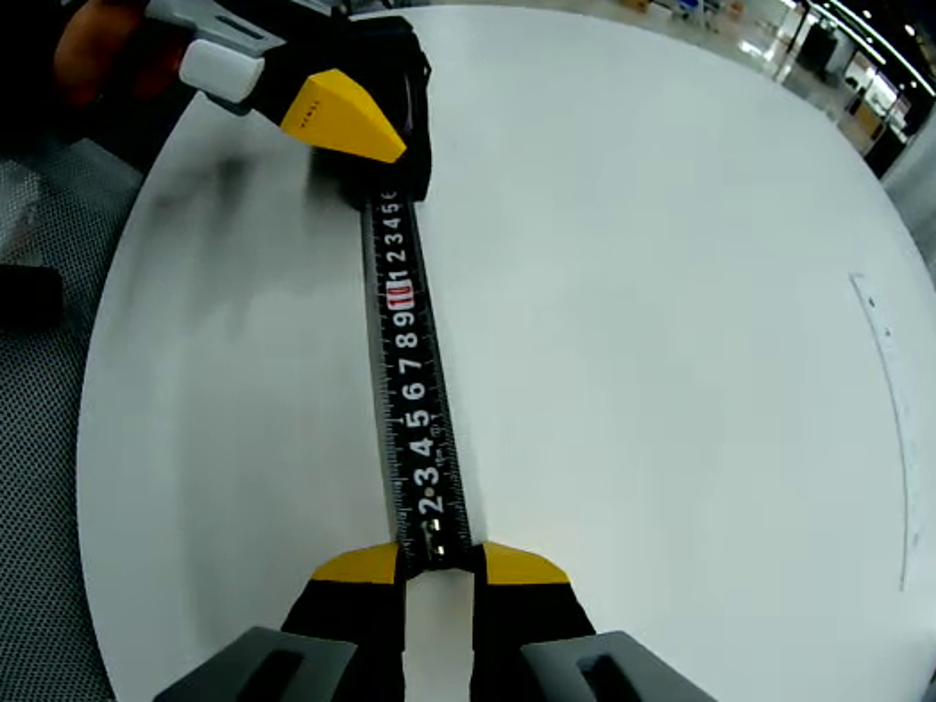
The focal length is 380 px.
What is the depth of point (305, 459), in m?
0.14
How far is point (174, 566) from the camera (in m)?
0.12
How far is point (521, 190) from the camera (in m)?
0.18
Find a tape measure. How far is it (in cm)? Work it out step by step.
Location: (419, 445)
Endpoints: (374, 387), (443, 376)
Size in pixels = √((443 - 374)² + (387 - 376)²) = 70 px
Actual size ≈ 2.4 cm
Depth = focal length · actual size / size in pixels = 380 · 2.4 / 70 = 13.0 cm
